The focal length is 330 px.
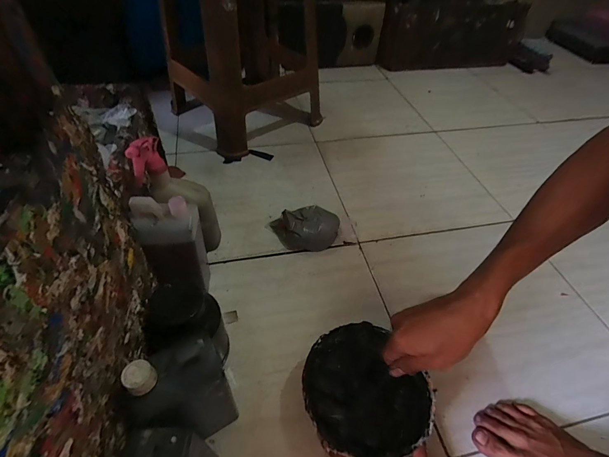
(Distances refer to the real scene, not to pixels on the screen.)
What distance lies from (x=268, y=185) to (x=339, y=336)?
45.6cm

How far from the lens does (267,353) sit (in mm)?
548

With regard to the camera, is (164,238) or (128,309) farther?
(164,238)

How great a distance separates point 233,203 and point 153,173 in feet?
0.80

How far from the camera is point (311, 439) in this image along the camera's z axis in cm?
46.7

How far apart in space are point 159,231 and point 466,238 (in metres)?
0.71

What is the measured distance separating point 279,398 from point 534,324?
1.396 ft

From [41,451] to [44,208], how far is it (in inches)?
6.28

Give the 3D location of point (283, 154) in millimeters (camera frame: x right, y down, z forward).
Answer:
(-61, -207, 916)

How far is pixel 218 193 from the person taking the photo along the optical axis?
79.0 centimetres

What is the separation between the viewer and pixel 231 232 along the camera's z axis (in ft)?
2.33

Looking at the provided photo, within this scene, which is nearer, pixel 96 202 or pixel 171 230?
pixel 96 202

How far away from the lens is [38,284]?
0.708ft

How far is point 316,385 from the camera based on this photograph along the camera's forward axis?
0.44m

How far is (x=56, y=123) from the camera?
27.3 centimetres

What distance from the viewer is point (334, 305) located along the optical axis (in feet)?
2.06

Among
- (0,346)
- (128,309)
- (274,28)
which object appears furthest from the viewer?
(274,28)

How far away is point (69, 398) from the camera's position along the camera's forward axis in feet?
0.80

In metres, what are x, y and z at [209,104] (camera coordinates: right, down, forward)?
(-0.250, -0.326, 0.854)

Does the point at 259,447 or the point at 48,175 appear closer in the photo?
the point at 48,175

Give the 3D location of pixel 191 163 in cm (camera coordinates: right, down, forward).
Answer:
(-30.5, -17.4, 88.0)

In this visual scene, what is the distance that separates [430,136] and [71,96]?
3.084ft

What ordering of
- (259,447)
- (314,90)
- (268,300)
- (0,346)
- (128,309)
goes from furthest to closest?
(314,90) → (268,300) → (259,447) → (128,309) → (0,346)
